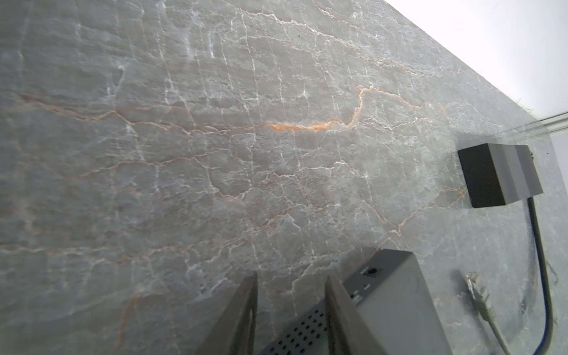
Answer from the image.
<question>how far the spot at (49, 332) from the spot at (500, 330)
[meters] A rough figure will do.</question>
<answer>0.33m.</answer>
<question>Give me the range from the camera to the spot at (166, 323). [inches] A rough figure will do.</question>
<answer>4in.</answer>
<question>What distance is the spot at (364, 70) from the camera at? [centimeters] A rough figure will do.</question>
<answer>19cm.</answer>
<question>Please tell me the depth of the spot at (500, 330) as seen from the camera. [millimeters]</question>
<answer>191mm.</answer>
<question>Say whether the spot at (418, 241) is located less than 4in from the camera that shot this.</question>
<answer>No.</answer>
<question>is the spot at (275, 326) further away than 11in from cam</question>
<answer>No.</answer>
